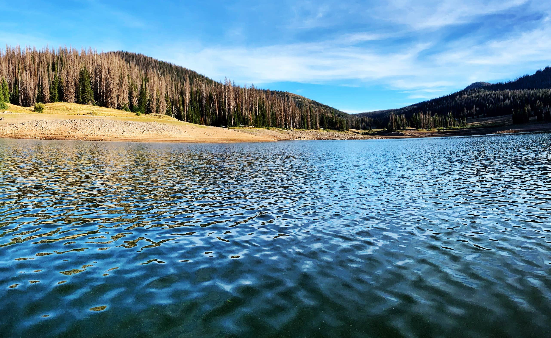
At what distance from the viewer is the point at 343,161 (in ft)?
145

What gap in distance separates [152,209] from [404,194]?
12252mm

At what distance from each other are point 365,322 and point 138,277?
15.7 feet

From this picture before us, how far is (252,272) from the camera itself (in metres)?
9.59

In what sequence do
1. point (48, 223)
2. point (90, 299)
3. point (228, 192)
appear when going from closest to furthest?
point (90, 299) → point (48, 223) → point (228, 192)

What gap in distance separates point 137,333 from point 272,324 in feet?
7.43

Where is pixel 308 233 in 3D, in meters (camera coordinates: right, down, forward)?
(0.93, 2.02, 13.21)

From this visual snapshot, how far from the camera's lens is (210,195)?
20.2 m

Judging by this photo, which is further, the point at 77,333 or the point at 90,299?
the point at 90,299

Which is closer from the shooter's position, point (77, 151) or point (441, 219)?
point (441, 219)

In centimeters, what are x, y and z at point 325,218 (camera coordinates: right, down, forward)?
(170, 179, 1544)

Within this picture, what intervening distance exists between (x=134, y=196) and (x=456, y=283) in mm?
14143

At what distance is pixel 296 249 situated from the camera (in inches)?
455

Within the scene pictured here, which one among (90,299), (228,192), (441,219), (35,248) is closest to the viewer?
(90,299)

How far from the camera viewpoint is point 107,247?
35.7 feet

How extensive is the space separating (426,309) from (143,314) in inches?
201

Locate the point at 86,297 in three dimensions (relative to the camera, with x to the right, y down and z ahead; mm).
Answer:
(-3733, 2527, 7671)

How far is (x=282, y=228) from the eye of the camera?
1380cm

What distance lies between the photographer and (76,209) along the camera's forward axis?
606 inches

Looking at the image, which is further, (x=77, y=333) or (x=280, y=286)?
(x=280, y=286)

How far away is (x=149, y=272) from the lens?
30.2 ft

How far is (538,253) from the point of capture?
38.6 ft

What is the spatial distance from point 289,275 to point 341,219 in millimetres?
6227
